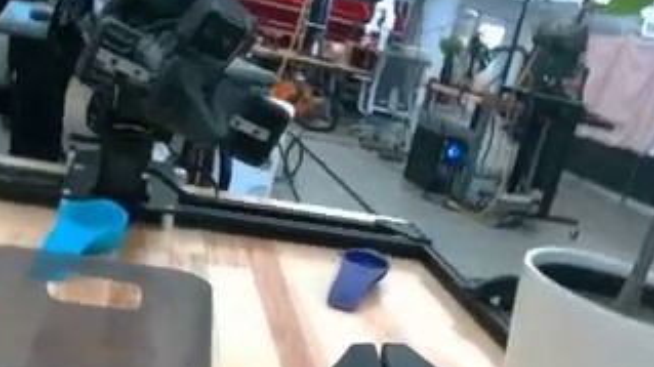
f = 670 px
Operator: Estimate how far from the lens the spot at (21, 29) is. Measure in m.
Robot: 1.070 m.
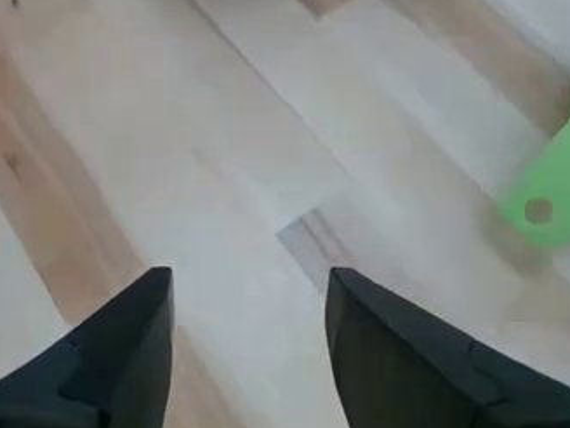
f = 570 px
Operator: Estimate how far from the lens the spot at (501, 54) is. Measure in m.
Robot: 0.293 m.
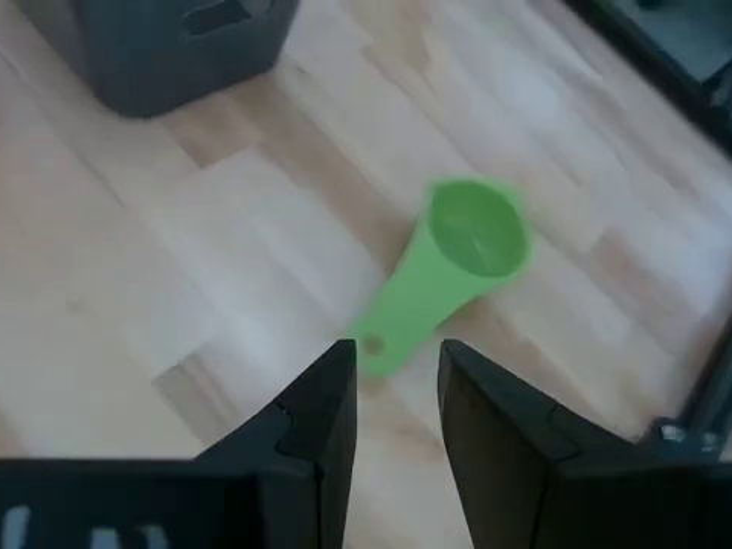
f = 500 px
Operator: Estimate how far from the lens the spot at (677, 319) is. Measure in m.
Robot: 0.349 m.
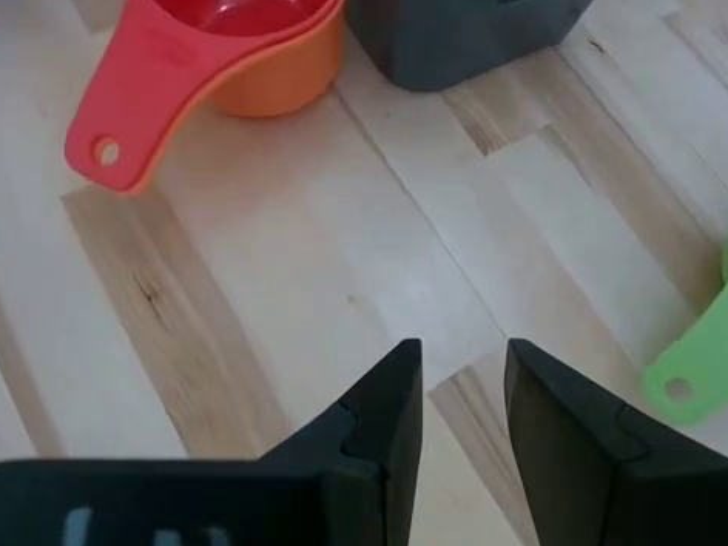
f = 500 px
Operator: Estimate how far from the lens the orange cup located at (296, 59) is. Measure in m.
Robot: 0.204 m.
